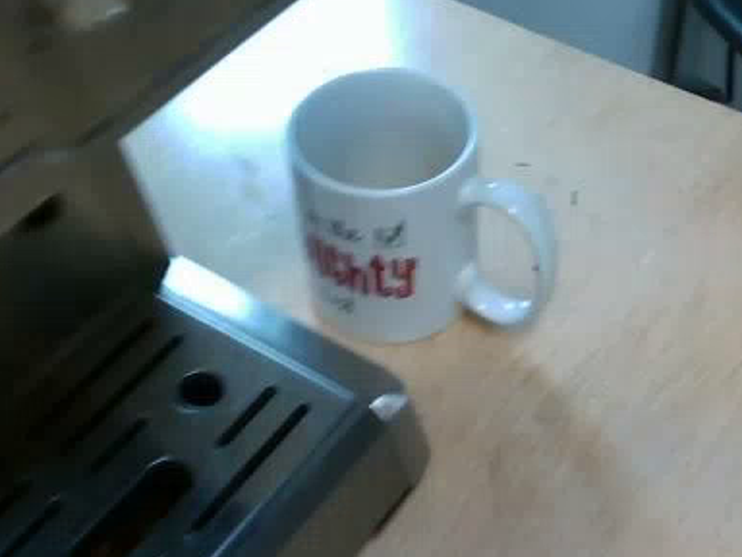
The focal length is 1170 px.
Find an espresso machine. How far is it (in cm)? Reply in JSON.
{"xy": [118, 461], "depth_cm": 42.5}
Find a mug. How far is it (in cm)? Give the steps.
Pixel: (381, 262)
Endpoints: (402, 69), (442, 329)
Size in pixels = sqrt((442 - 402)**2 + (329 - 69)**2) = 263 px
Physical size ~ 11.6 cm
Distance = focal length * physical size / size in pixels = 1170 * 11.6 / 263 = 51.6 cm
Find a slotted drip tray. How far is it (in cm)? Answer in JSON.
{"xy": [171, 430], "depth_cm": 43.3}
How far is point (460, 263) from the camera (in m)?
0.52
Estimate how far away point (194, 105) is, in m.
0.64
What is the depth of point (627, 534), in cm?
47.6
